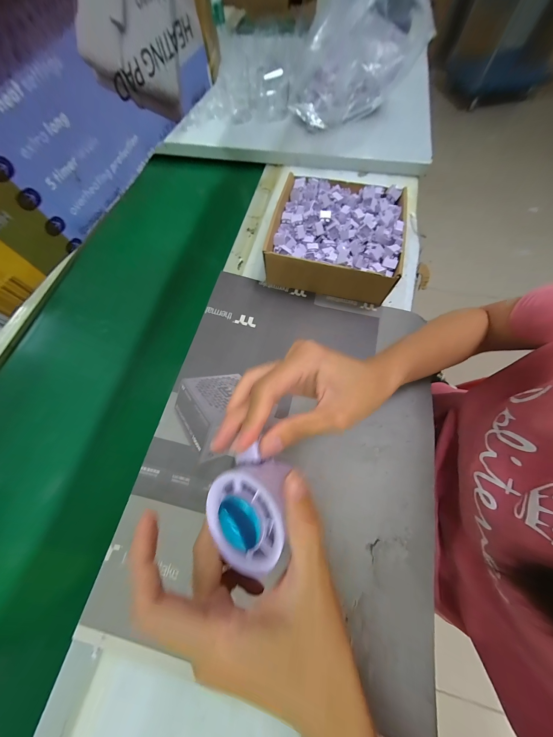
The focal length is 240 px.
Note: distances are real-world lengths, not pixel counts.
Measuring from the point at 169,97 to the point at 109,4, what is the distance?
2.09 inches

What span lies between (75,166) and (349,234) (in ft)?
1.15

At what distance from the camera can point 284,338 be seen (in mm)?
396

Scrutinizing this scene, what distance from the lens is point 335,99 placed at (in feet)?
1.53

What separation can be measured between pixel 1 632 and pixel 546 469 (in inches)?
39.32

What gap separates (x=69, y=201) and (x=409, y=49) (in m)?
0.76

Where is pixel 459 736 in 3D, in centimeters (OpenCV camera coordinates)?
(55.6, 112.2, 72.0)

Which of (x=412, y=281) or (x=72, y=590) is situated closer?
(x=412, y=281)

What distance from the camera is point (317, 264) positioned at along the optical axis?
347 mm

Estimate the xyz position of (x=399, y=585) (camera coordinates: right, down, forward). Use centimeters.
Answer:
(13.6, 23.9, 26.1)

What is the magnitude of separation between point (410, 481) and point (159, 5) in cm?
48.3

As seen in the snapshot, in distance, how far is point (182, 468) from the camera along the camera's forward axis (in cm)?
30.8

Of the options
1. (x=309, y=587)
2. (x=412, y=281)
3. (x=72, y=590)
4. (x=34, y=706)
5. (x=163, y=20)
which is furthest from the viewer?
(x=72, y=590)

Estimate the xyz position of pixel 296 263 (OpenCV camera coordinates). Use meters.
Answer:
(0.029, -0.158, 0.353)

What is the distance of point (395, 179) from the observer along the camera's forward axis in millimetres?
530

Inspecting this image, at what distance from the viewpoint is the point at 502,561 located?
19.3cm

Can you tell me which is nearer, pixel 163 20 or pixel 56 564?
pixel 163 20

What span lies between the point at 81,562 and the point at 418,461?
919 mm

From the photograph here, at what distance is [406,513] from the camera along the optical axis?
0.938 ft

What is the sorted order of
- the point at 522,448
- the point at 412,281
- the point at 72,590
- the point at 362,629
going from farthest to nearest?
the point at 72,590 > the point at 412,281 > the point at 362,629 > the point at 522,448

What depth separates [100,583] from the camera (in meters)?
0.26

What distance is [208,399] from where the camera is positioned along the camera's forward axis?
33.9 cm
